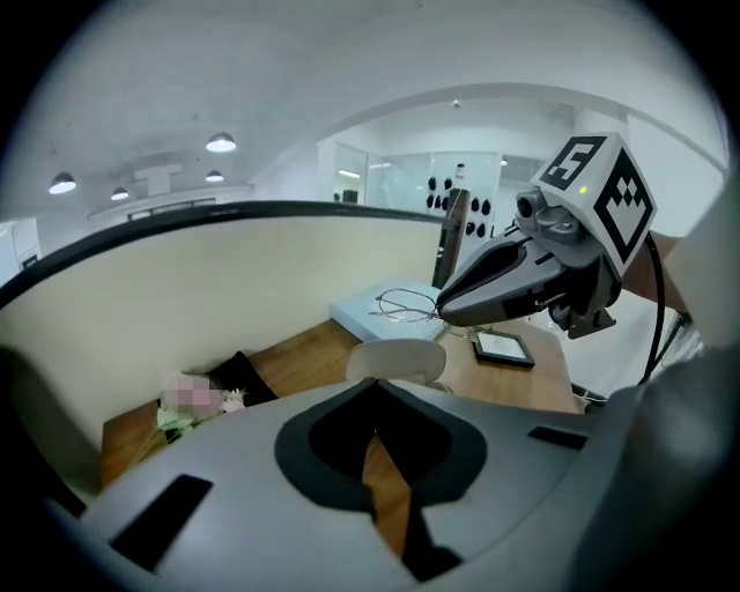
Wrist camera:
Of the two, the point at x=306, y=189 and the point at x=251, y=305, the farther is the point at x=306, y=189.
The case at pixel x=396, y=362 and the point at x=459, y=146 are 3.8 m apart.
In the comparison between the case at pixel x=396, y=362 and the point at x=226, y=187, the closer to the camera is the case at pixel x=396, y=362.
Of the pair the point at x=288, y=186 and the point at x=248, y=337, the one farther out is the point at x=288, y=186.
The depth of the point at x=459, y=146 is 2.4 m.
